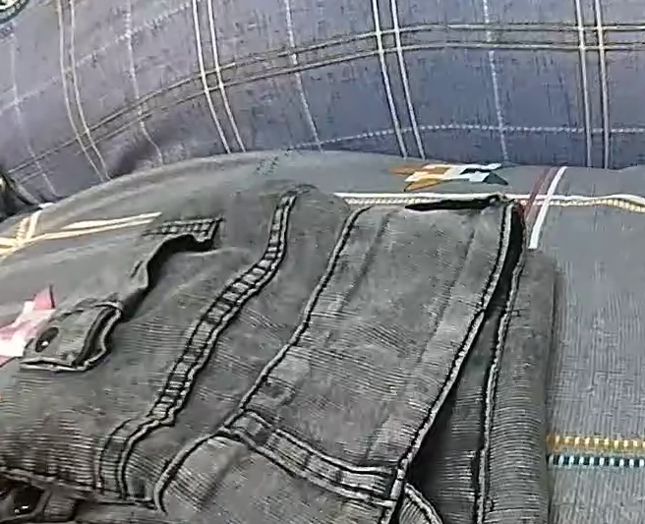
1. Estimate the true distance between the point at x=125, y=97 and the point at x=379, y=46. I need it in cm. A rough figure will do.
About 25 cm
2. What depth would a depth sensor at the camera report for the point at x=379, y=46 in cm? A rough figure will do.
About 48 cm
3. How far off is the point at x=568, y=144 from whoever took this picture in cm? A rough figure will do.
About 47 cm
4. How far is the point at x=404, y=181 located from the point at x=517, y=17 in cm? A rough figure will do.
About 16 cm
